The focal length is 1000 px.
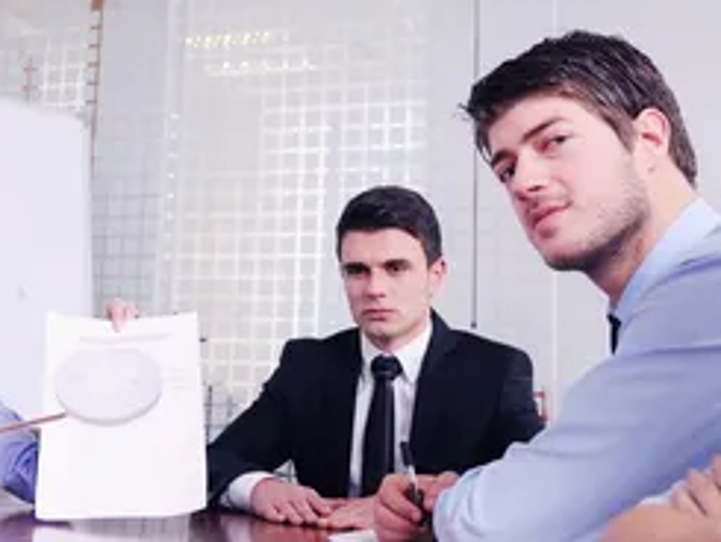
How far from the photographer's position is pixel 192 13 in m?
4.55

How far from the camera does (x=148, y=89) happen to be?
4.52 metres

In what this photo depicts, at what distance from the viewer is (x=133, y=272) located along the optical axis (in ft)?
14.6

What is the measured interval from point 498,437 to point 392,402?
11.7 inches

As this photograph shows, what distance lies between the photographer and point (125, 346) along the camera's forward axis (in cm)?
180

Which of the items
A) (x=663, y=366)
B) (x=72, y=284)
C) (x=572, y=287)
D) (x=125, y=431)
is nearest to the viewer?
(x=663, y=366)

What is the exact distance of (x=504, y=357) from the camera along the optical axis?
295cm

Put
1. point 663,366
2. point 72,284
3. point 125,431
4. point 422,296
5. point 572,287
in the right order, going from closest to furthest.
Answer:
point 663,366 < point 125,431 < point 422,296 < point 72,284 < point 572,287

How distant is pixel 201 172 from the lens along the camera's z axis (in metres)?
4.50

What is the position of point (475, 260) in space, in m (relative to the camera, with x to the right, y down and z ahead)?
(0.45, -0.05, 4.28)

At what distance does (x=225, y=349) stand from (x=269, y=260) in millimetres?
441

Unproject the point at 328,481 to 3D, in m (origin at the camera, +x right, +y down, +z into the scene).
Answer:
(-0.10, 0.61, 2.96)

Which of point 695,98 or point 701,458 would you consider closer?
point 701,458

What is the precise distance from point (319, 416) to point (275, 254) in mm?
1578

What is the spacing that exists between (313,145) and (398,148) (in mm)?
375

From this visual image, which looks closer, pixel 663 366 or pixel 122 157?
pixel 663 366

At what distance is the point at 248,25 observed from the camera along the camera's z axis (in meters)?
4.57

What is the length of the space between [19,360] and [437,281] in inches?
57.0

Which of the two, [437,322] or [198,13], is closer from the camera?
[437,322]

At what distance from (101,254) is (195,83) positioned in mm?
900

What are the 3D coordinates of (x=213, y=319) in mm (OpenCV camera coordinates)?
(-659, 216, 4420)

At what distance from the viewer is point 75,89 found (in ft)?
14.1

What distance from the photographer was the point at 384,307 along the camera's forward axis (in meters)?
2.92
